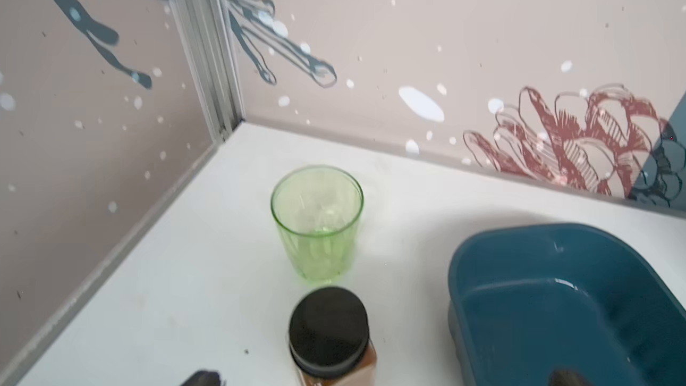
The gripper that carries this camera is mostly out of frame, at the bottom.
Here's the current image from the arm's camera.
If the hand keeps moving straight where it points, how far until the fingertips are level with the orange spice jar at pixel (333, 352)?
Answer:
That'd be 2.4 inches.
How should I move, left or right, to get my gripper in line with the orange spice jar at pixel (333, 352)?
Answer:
Left, that's it.
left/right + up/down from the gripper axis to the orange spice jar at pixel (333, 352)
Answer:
The gripper should go 1.0 inches to the left and 2.6 inches down.
